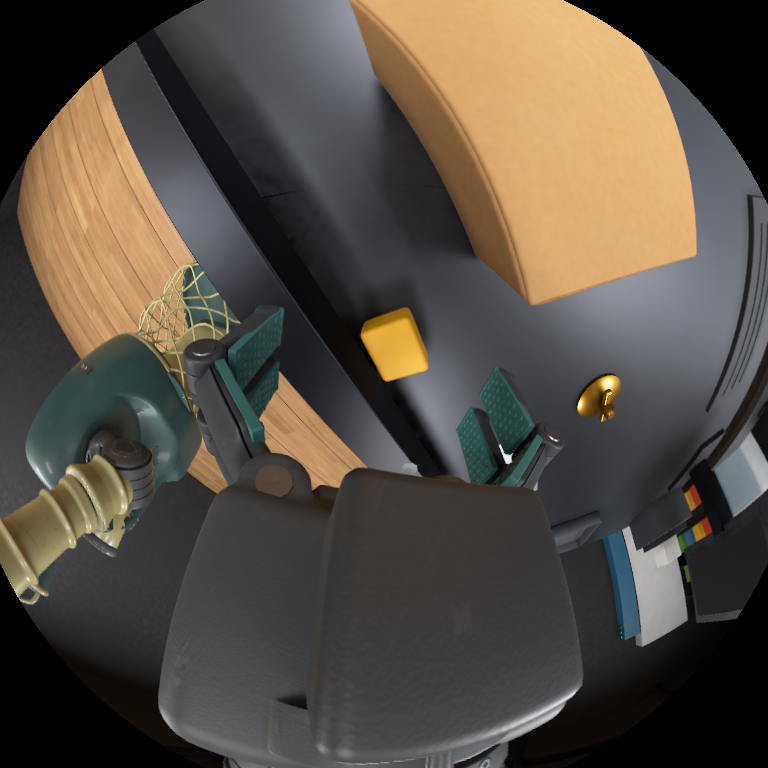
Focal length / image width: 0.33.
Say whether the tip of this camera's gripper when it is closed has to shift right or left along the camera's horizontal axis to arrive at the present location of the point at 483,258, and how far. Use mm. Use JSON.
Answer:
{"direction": "right", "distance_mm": 62}

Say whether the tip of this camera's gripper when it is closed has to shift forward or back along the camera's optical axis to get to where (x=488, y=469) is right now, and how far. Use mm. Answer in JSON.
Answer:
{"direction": "back", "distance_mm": 23}

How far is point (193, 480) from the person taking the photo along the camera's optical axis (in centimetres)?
281.1

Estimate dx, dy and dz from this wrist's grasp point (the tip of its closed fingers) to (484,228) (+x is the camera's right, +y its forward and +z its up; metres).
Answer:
(0.049, -0.037, 0.070)

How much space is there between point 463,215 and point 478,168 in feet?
0.237

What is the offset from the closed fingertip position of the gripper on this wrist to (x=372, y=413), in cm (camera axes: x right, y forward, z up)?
(-0.9, 7.3, -2.8)

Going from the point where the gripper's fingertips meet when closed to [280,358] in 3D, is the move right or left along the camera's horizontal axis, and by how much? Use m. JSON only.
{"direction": "left", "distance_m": 0.077}

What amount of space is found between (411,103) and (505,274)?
0.102 metres

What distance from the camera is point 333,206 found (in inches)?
5.77

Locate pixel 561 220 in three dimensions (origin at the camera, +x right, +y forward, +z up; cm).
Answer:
(6.8, 6.7, 6.3)

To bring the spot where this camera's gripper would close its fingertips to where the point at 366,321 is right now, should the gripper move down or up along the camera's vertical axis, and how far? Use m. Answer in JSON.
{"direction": "up", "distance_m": 0.046}

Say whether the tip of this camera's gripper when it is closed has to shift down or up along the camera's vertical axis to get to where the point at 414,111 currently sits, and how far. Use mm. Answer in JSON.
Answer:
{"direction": "up", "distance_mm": 135}

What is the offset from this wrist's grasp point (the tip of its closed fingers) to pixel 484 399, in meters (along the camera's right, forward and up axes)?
(0.056, -0.004, -0.012)

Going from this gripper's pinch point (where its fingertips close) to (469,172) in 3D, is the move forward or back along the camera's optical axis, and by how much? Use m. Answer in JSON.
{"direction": "back", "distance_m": 0.064}

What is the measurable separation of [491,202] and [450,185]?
0.217 feet

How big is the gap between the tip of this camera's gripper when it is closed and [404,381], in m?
0.109

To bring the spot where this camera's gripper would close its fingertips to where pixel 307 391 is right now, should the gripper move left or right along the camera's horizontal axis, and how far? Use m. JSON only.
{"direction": "left", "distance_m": 0.061}

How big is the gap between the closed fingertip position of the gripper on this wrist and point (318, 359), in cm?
6.4

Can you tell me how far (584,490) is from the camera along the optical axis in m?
0.391

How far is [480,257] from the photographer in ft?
0.472
